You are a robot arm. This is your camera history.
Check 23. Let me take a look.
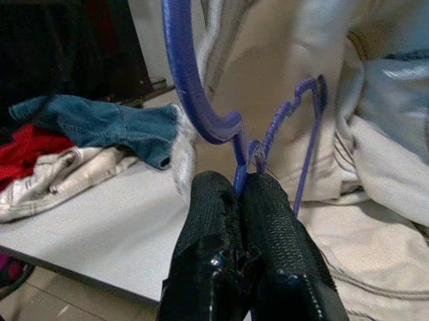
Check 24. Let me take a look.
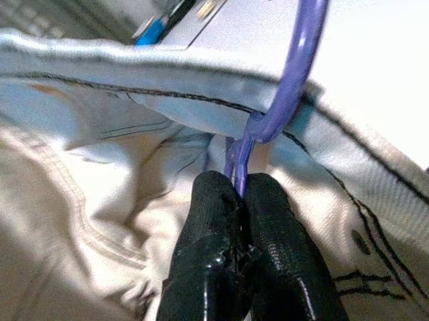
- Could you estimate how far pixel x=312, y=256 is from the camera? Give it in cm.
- Roughly 6.1 centimeters from the viewpoint.
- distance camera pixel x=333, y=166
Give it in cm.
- Maybe 7.6 centimeters.
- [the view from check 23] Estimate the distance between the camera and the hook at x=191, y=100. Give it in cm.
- It's roughly 5.7 centimeters from the lens.
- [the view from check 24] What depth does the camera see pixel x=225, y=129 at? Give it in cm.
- Around 9.9 centimeters.
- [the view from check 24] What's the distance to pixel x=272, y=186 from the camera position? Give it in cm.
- Around 8.2 centimeters.
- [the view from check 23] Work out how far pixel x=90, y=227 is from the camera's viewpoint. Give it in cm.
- 37.3 centimeters, roughly.
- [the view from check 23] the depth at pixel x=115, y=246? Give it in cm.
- Pixel x=115, y=246 sits about 31.9 centimeters away.
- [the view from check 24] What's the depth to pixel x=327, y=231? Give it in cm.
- Close to 10.0 centimeters.
